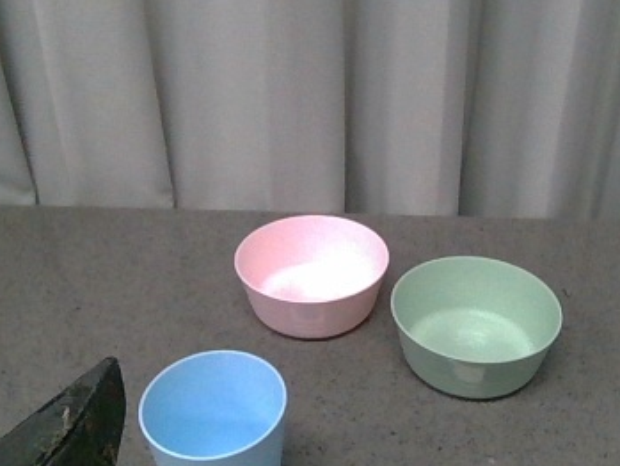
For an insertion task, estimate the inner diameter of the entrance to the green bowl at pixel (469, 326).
113 millimetres

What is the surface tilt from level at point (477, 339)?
12 degrees

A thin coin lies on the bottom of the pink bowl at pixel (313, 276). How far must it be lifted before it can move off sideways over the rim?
45 millimetres

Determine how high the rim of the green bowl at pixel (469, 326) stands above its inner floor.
46 millimetres

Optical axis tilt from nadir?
59 degrees

